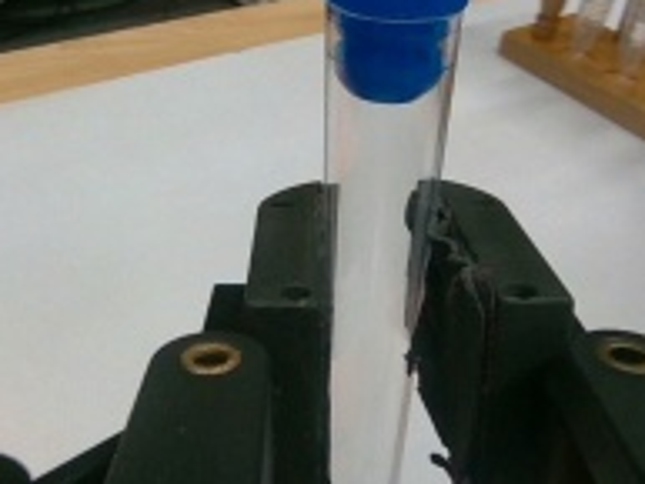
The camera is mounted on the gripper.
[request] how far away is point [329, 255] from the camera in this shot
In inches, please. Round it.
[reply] 3 inches
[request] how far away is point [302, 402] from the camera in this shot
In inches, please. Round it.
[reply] 3 inches
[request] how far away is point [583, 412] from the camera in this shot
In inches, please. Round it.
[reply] 3 inches
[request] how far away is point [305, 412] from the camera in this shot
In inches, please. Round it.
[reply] 3 inches
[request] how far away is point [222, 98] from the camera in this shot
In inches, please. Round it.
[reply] 15 inches
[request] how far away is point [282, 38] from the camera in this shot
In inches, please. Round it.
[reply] 19 inches
